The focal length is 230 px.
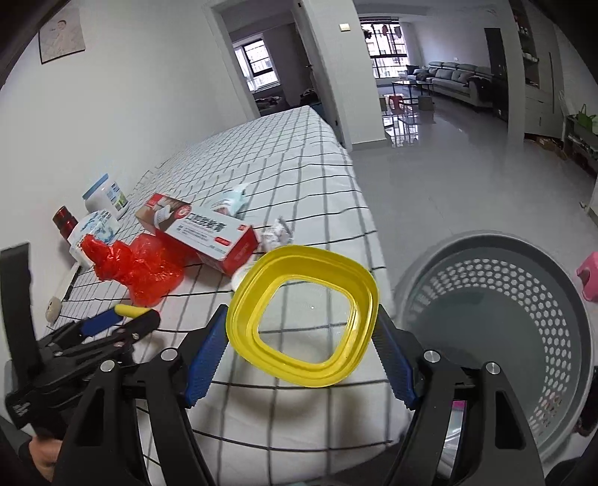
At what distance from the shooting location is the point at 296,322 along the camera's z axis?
0.587ft

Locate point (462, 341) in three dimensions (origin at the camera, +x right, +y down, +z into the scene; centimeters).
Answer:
(26.4, 13.9, 28.5)

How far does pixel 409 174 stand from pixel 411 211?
509mm

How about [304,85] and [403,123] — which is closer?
[403,123]

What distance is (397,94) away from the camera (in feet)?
11.401

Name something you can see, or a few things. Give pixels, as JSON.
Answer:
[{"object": "grey basket", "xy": [523, 322]}]

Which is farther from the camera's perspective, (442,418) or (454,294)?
(454,294)

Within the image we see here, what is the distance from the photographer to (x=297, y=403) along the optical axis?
0.132m

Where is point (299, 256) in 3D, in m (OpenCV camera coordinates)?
(0.000, 0.001, 0.131)

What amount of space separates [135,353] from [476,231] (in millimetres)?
416

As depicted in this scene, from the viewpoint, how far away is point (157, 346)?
196 mm

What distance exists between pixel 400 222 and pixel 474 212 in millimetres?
537

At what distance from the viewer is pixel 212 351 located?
0.287ft

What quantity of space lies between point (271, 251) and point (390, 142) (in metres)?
2.510

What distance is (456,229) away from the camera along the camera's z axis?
111.4 centimetres

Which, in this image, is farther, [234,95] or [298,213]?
[234,95]

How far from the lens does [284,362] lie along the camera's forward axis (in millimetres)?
103

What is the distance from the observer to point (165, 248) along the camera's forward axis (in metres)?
0.257
